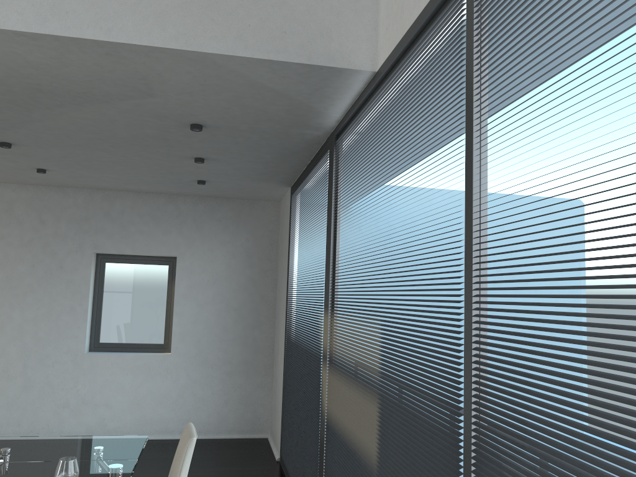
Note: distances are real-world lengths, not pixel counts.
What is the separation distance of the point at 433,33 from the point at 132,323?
5.26 metres

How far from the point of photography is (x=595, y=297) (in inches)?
42.1

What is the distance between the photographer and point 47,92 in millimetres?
3155

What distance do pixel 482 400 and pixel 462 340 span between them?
246 millimetres

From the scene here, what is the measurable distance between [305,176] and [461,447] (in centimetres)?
334

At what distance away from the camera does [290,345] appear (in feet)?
16.5

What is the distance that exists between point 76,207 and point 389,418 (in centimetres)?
497

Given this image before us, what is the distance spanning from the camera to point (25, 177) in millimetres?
5598

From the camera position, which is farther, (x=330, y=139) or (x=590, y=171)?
(x=330, y=139)

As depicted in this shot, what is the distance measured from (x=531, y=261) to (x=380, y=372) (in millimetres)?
1217

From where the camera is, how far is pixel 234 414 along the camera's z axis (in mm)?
6176

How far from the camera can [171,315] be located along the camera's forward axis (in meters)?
6.35

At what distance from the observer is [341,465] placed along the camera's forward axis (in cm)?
294

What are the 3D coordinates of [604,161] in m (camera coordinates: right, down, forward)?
(0.56, -0.15, 1.08)

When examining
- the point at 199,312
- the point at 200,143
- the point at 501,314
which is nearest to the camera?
the point at 501,314

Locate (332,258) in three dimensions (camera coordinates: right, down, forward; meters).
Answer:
(0.09, 0.13, 3.55)

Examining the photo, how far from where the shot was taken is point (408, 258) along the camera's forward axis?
2194 mm

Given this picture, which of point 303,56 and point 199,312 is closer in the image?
point 303,56

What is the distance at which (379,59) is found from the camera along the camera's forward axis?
2.67m

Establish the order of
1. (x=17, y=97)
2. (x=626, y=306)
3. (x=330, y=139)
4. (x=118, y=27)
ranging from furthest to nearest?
(x=330, y=139) > (x=17, y=97) > (x=118, y=27) > (x=626, y=306)

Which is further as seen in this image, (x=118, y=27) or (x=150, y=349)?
(x=150, y=349)

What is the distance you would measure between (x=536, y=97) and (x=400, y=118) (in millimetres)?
1092

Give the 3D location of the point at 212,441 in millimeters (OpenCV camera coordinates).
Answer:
(-1143, 2201, 5979)
